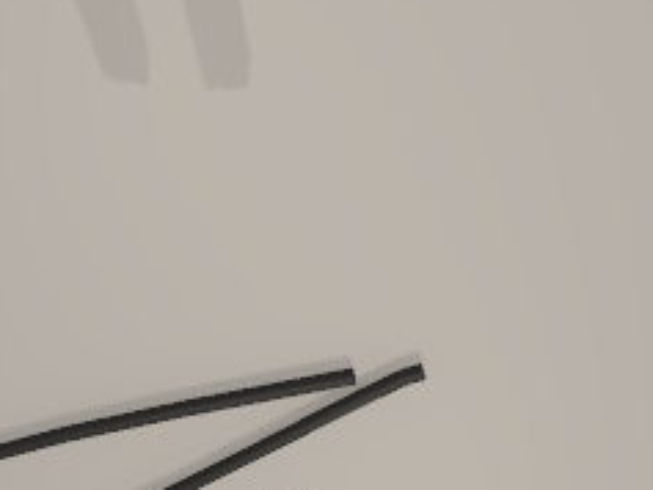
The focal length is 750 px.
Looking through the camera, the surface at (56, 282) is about 19.9 cm away.
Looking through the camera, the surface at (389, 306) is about 20.2 cm away.
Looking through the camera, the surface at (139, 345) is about 20.7 cm away.
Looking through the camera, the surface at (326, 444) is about 21.9 cm away.
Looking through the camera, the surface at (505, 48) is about 17.5 cm away.
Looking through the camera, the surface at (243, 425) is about 21.7 cm away.
